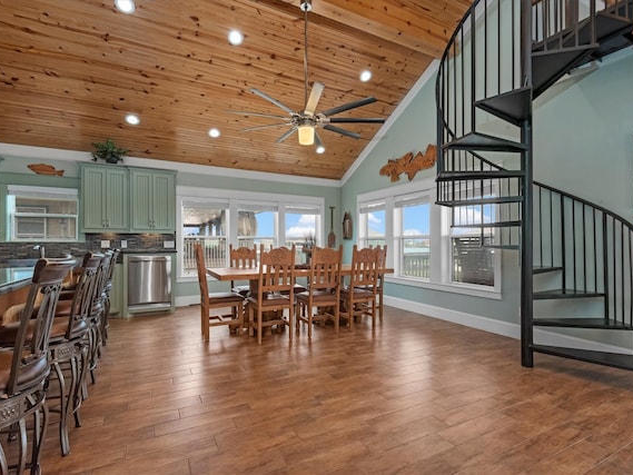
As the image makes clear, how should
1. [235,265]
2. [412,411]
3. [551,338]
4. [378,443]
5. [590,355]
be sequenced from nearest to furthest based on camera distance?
[378,443] → [412,411] → [590,355] → [551,338] → [235,265]

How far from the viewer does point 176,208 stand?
5.94m

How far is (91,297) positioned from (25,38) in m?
3.47

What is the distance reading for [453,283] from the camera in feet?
15.6

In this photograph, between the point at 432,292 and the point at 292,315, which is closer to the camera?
the point at 292,315

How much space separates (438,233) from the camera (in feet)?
16.2

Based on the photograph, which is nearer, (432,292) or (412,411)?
(412,411)

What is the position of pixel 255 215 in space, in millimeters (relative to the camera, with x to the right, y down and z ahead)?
(-1217, -443, 6756)

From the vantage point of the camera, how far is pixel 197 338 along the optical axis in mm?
3885

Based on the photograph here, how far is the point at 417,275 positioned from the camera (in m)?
5.52

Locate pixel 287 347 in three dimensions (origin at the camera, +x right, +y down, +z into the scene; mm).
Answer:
(-301, 1156, 3542)

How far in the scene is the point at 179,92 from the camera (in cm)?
473

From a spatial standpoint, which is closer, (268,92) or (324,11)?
(324,11)

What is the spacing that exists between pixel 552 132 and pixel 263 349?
3.82 m

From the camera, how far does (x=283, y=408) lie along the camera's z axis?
7.38ft

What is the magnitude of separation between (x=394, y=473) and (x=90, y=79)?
205 inches

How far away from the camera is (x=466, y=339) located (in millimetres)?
3801

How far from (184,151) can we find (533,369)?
574 centimetres

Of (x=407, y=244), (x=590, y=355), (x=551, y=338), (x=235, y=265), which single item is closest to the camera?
(x=590, y=355)

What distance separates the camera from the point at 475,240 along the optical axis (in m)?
4.51

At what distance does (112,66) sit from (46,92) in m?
1.02

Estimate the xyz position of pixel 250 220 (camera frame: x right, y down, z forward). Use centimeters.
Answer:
(-130, -33, 671)

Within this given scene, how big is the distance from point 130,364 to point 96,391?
55 centimetres
